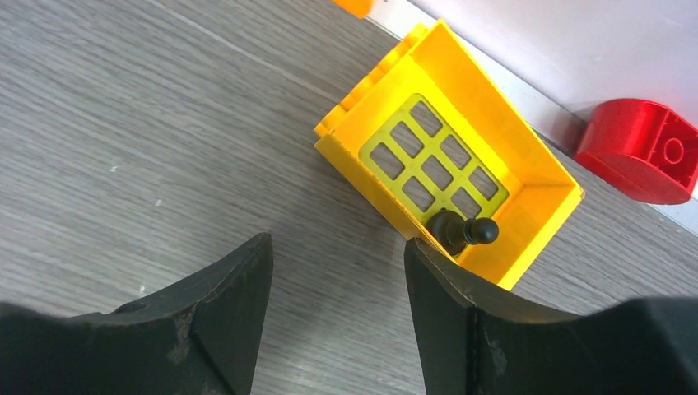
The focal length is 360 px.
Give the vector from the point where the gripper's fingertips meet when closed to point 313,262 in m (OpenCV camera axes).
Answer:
(-0.011, 0.009, 0.007)

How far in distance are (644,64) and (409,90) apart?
105mm

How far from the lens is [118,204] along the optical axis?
137mm

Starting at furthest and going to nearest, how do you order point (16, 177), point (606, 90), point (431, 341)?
point (606, 90) → point (16, 177) → point (431, 341)

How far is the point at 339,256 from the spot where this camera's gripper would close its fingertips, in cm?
1.2

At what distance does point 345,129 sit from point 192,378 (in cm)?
11.4

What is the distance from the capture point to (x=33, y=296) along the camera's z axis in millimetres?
131

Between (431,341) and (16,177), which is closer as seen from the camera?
(431,341)

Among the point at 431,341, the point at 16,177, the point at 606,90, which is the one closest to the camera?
the point at 431,341

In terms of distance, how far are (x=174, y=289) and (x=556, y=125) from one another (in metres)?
0.213

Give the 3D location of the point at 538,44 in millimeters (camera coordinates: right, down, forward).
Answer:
(95, -78, 173)

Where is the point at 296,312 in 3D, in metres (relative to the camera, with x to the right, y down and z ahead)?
(-0.021, 0.048, 0.155)

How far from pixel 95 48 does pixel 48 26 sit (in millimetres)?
16

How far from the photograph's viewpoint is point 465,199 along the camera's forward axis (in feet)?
0.570

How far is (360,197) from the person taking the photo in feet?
0.529

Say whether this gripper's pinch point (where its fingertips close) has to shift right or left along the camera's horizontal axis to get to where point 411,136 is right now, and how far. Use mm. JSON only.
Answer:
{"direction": "right", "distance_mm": 34}

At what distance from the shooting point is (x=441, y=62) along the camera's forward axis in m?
0.155

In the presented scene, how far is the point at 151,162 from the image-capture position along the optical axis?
14.0 cm

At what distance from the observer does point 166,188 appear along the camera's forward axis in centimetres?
14.1

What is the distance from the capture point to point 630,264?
202 mm

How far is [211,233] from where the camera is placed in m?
0.146

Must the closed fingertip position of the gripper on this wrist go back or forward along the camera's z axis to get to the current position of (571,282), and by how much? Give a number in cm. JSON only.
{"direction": "forward", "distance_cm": 4.3}

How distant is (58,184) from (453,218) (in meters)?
0.160

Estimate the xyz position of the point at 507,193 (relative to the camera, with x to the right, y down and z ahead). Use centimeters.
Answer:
(8.2, -0.4, 18.0)

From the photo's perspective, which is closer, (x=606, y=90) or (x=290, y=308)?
(x=290, y=308)

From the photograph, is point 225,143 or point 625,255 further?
point 625,255

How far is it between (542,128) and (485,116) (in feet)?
0.206
